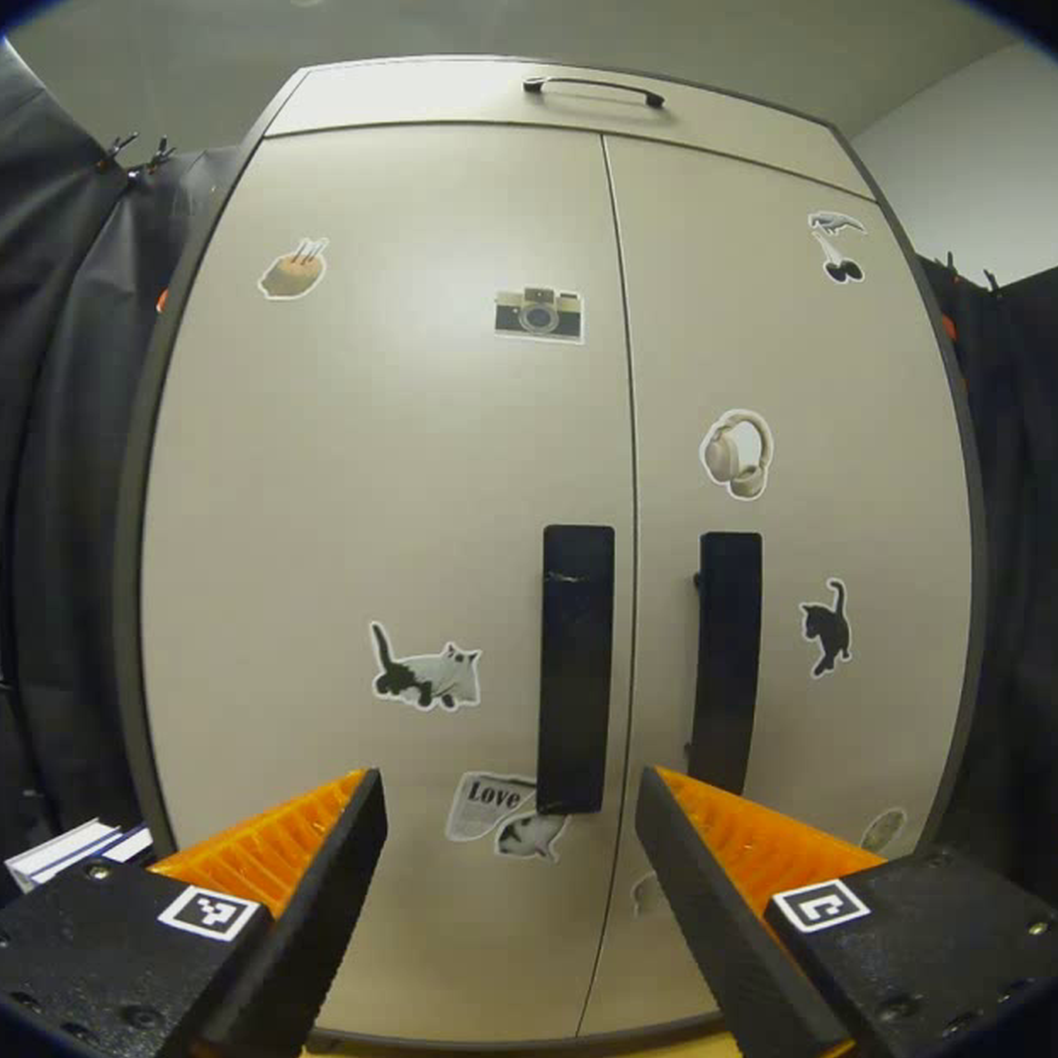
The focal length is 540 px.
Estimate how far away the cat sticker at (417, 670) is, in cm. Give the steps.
Physical span ≈ 5.0 cm
Endpoints: (377, 659), (478, 687)
Span in pixels = √((478 - 377)² + (687 - 659)²) = 105 px
Depth = focal length × physical span / span in pixels = 540 × 5.0 / 105 = 25.7 cm
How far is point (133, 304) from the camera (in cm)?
58.7
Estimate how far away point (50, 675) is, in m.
0.502
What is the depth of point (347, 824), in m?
0.116
